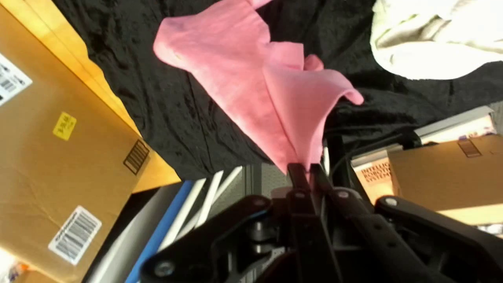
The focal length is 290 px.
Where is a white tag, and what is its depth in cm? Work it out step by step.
Position in the image: (72, 240)
Endpoints: (62, 226), (89, 243)
Span in pixels = √((89 - 62)² + (243 - 226)²) = 32 px
True span ≈ 4.9 cm
Distance = focal length × true span / span in pixels = 290 × 4.9 / 32 = 44.4 cm
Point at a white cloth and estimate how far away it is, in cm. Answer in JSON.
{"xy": [437, 36], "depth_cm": 37.5}
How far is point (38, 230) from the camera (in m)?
0.399
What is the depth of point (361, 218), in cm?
10.3
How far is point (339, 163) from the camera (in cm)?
45.3
